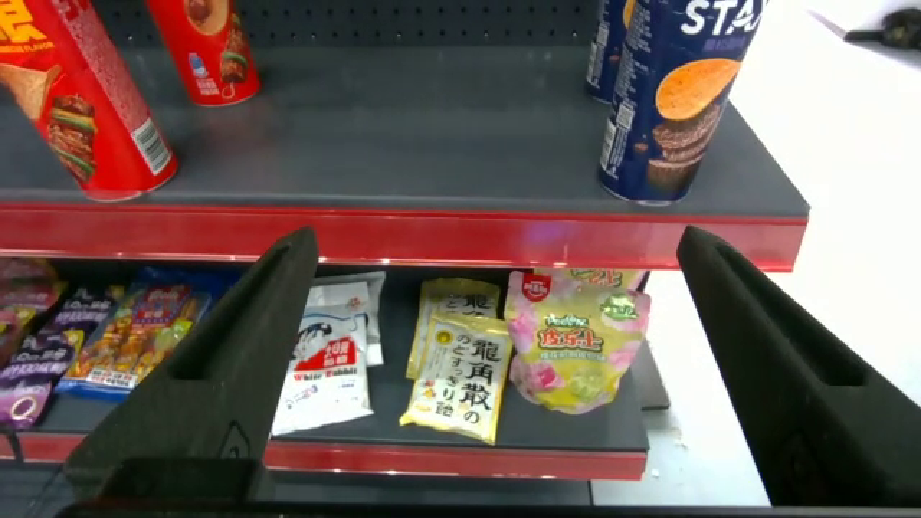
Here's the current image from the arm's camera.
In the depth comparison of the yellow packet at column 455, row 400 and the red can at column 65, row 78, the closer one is the red can.
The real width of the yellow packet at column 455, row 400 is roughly 12.1 cm.
